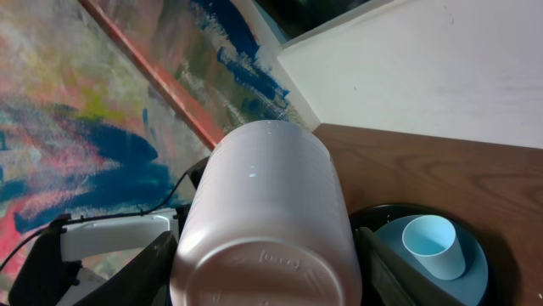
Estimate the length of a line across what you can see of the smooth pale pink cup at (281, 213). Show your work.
True span ≈ 5.4 cm
Edge pixels: (189, 213), (346, 213)
Span in the image = 346 − 189 = 157 px
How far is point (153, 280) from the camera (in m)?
0.07
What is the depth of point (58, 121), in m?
0.90
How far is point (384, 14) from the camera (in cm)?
59.0
